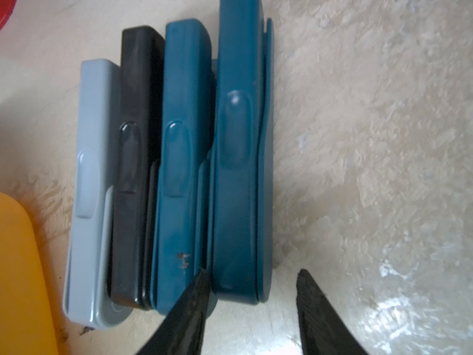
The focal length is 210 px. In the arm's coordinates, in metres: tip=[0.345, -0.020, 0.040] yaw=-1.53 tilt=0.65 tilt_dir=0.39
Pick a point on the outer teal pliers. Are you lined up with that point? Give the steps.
Outer teal pliers: at (238, 145)
Where the gripper would land if lowered straight down: (254, 287)
Error right in the picture ≈ -0.006 m
Error up in the picture ≈ 0.060 m
Picture right, in the arm's axes = (cos(yaw), sin(yaw)) = (cos(-1.53), sin(-1.53)) = (0.041, -0.999)
Picture up, in the arm's axes = (-sin(yaw), cos(yaw)) = (0.999, 0.041)
Move = error right · picture right + error up · picture up = -0.006 · (0.041, -0.999) + 0.060 · (0.999, 0.041) = (0.060, 0.008) m
Target = tip + move = (0.345, -0.020) + (0.060, 0.008) = (0.405, -0.012) m
Length of the move = √(0.060² + 0.008²) = 0.061 m
Lined up (within 0.02 m)? 0.061 ≥ 0.02, so no
